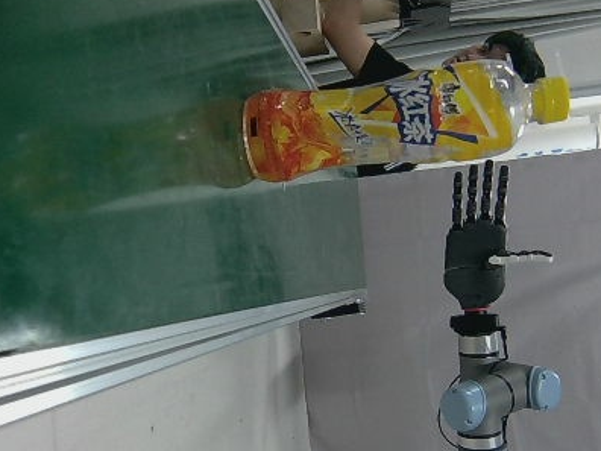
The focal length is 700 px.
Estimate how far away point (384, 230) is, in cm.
168.6
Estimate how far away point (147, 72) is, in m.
0.313
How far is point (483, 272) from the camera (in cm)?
128.1
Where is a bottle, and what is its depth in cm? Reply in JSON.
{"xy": [466, 110], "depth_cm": 47.7}
